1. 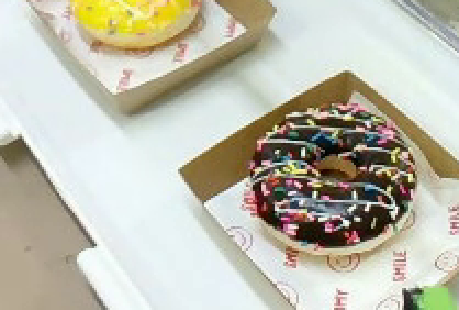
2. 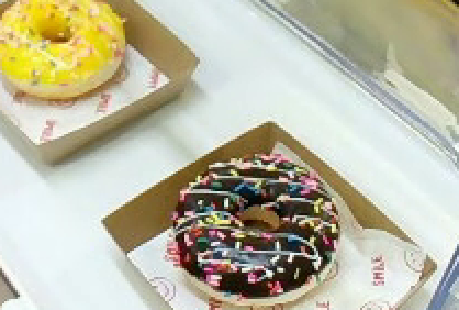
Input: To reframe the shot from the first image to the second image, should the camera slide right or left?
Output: right
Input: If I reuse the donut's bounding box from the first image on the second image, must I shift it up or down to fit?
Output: down
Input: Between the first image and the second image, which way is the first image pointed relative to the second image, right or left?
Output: left
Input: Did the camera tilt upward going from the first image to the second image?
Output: yes
